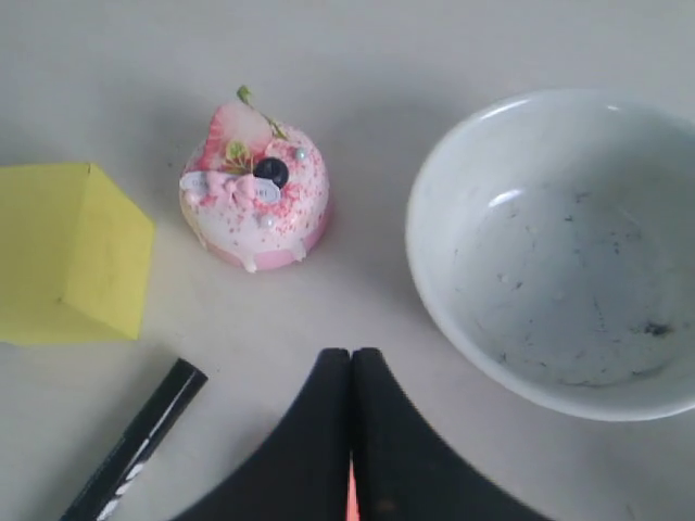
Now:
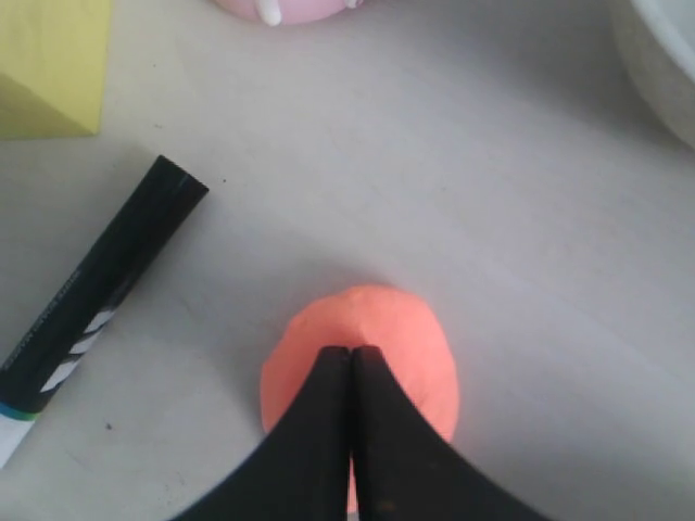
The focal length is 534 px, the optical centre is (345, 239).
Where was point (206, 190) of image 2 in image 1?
[207, 378]
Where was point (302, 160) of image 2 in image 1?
[269, 355]
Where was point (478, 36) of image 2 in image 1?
[377, 276]
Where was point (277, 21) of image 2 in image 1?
[254, 270]
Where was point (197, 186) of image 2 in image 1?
[201, 376]
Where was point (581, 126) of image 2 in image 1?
[438, 333]
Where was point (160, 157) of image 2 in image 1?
[179, 359]
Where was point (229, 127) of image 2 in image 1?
[223, 334]
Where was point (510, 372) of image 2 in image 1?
hidden
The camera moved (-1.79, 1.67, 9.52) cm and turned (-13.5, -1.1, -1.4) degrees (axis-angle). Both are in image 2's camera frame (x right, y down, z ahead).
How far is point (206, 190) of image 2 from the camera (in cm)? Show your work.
Same point in image 1: (207, 378)
Lens distortion: small
With the camera's turn undone = (207, 378) rotated by (13.5, 1.1, 1.4) degrees = (220, 246)
Disparity in y = 246 - 190 = 56 px
Pixels from centre = 246 - 239 = 7 px
Depth = (focal length * move down - pixels from centre * move ahead) / disparity = (534 * 1.67 - 7 * 9.52) / 56 = (891.78 - 66.64) / 56 = 825.14 / 56 = 14.7 cm
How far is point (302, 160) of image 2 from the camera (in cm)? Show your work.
Same point in image 1: (269, 355)
Lens distortion: small
With the camera's turn undone = (269, 355) rotated by (13.5, 1.1, 1.4) degrees = (280, 226)
Disparity in y = 226 - 160 = 66 px
Pixels from centre = 226 - 239 = -13 px
Depth = (focal length * move down - pixels from centre * move ahead) / disparity = (534 * 1.67 - (-13) * 9.52) / 66 = (891.78 - (-123.76)) / 66 = 1015.54 / 66 = 15.4 cm
